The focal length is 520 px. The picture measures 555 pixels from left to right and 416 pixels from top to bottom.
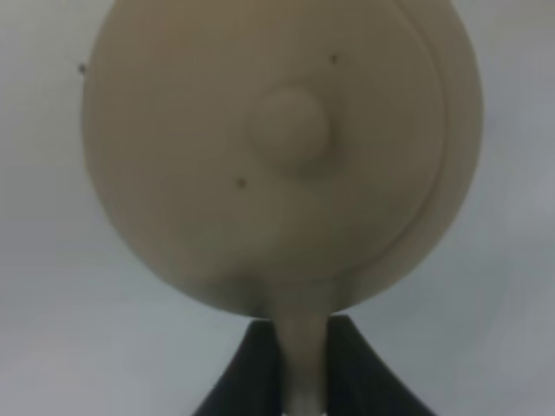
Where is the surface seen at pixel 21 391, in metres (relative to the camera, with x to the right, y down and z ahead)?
(-0.118, 0.084, 0.245)

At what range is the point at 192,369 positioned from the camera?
0.257 m

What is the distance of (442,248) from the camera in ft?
0.840

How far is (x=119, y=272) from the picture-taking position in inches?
9.14

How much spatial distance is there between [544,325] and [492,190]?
0.295 feet

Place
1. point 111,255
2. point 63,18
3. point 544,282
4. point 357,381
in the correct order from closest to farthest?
point 357,381, point 63,18, point 111,255, point 544,282

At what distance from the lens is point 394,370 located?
0.913 feet

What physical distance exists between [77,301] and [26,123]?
0.080 metres

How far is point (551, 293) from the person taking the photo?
27.7 centimetres

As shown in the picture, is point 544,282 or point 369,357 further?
point 544,282

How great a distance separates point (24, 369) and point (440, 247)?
0.203 meters

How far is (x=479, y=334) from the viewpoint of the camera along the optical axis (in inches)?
10.98

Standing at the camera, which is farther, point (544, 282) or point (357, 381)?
point (544, 282)

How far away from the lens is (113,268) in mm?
231

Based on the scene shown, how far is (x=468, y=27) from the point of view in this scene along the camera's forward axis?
21.9 centimetres

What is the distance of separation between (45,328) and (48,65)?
11.5cm

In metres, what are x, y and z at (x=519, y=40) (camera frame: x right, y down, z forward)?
(0.105, -0.073, 0.226)
